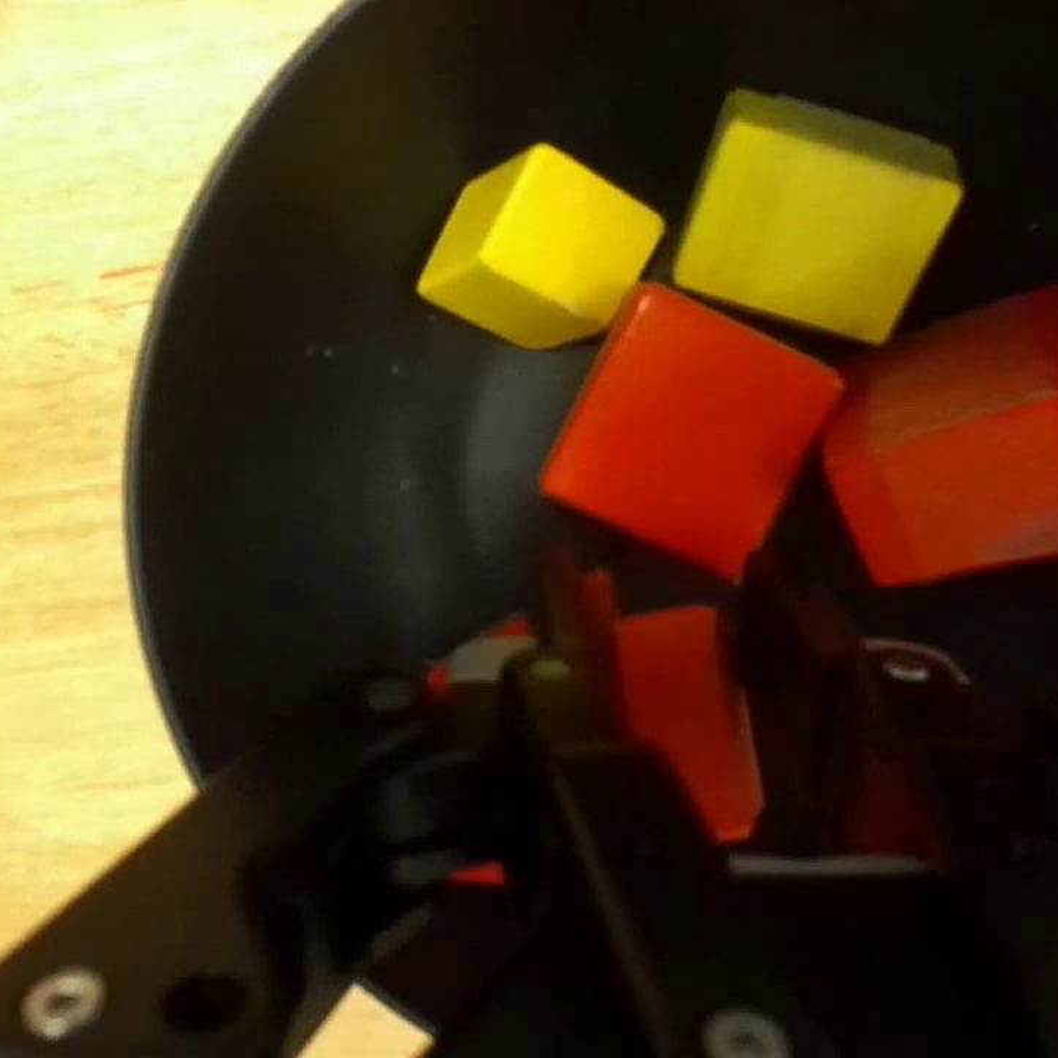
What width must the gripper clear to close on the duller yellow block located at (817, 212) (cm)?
3.7 cm.
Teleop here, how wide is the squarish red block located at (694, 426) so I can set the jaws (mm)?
35 mm.
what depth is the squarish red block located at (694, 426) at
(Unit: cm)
16.2 cm.
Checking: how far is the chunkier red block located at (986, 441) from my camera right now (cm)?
15.7 cm.
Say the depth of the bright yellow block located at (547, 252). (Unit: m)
0.162 m.
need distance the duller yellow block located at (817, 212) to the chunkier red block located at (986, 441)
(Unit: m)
0.042 m.
